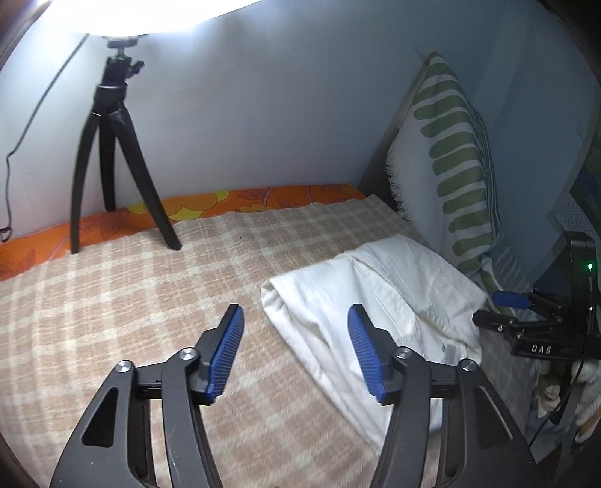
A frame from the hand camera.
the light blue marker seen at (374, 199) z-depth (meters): not in the image
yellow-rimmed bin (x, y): not in this picture
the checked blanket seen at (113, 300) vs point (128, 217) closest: checked blanket seen at (113, 300)
